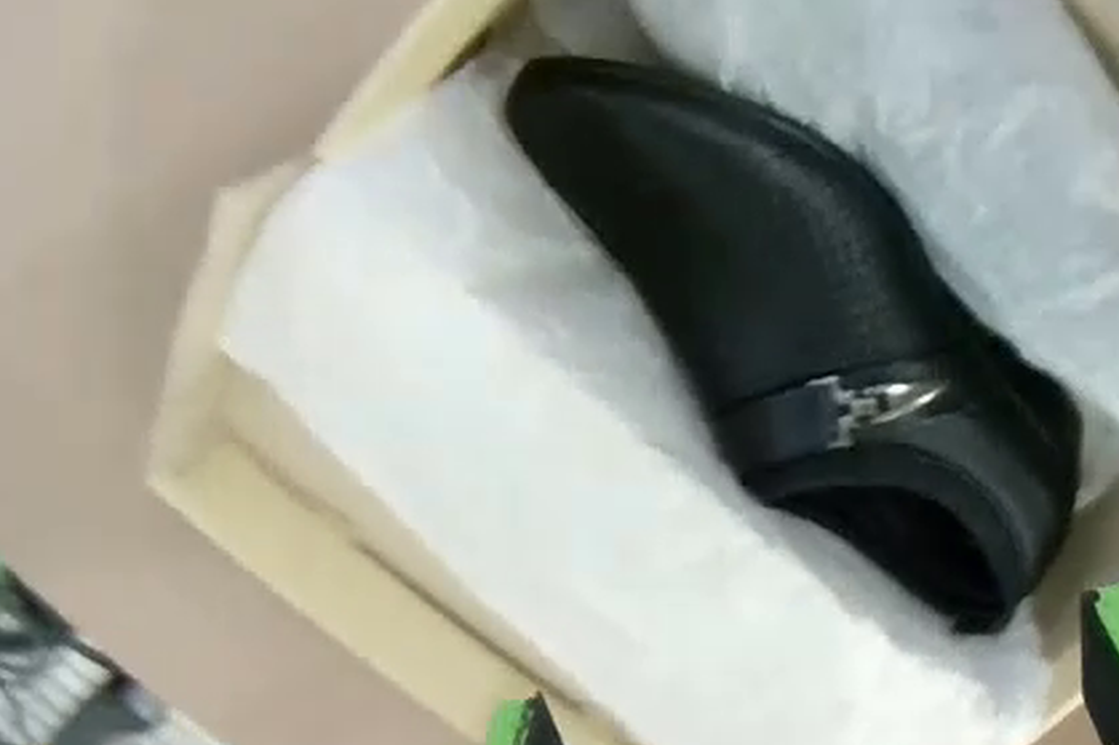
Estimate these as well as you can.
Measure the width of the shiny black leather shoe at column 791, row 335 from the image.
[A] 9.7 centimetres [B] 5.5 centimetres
A
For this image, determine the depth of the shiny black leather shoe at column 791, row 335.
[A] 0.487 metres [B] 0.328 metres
B
